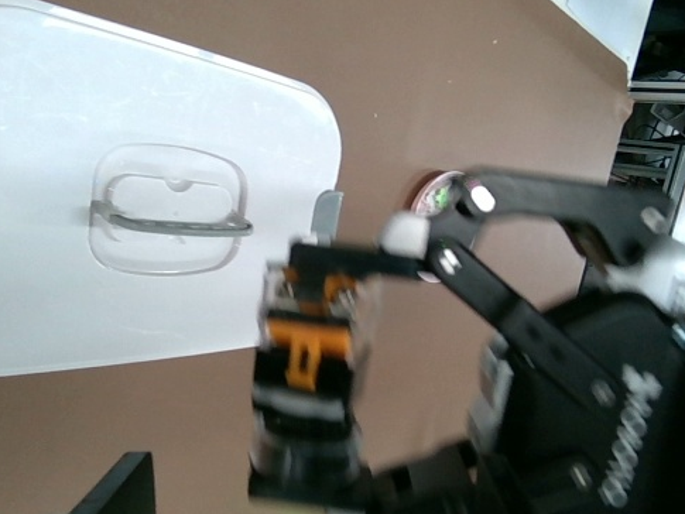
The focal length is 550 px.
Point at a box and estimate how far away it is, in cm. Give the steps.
Location: (64, 287)
Opposite edges: (117, 24), (117, 363)
Apparent size = 363 − 24 = 339 px
Physical size ≈ 23.7 cm
Depth = focal length × physical size / apparent size = 550 × 23.7 / 339 = 38.5 cm
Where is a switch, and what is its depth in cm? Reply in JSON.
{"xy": [305, 374], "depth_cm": 16.7}
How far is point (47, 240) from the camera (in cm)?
35.4
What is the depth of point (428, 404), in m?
1.041
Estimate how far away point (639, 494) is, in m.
0.161
